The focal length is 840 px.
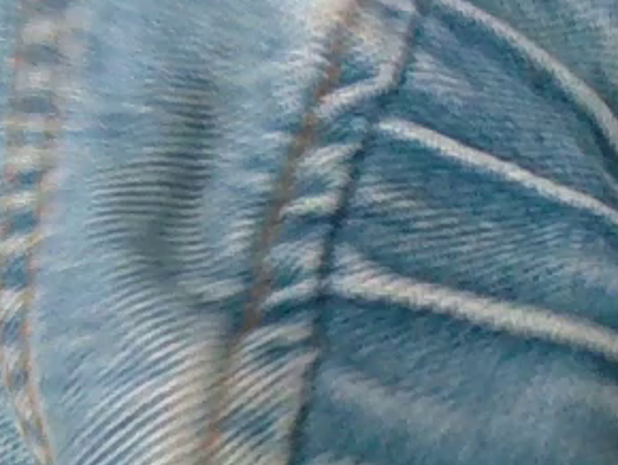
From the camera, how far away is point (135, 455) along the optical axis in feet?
0.243

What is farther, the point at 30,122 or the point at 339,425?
the point at 30,122

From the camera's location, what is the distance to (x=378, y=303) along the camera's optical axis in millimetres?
74

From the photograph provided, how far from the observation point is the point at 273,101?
8.3 centimetres

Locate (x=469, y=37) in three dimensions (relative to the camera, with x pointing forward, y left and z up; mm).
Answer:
(83, -16, 19)

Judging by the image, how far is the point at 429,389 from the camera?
72 millimetres

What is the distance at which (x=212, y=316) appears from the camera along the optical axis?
2.97 inches

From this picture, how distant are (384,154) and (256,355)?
2.2cm

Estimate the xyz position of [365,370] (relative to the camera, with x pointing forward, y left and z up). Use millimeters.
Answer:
(72, -5, -12)

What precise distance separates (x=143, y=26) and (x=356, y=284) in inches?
1.54

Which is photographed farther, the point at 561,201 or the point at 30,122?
the point at 30,122

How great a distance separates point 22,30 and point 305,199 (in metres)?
0.048

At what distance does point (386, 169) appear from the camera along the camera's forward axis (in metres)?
0.079

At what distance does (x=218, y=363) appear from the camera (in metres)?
0.073

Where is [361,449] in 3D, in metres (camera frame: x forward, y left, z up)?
(0.069, -0.004, -0.018)

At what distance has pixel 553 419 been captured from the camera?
0.226 feet

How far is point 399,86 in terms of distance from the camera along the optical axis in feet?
0.264

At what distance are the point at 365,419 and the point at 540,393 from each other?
0.050 feet
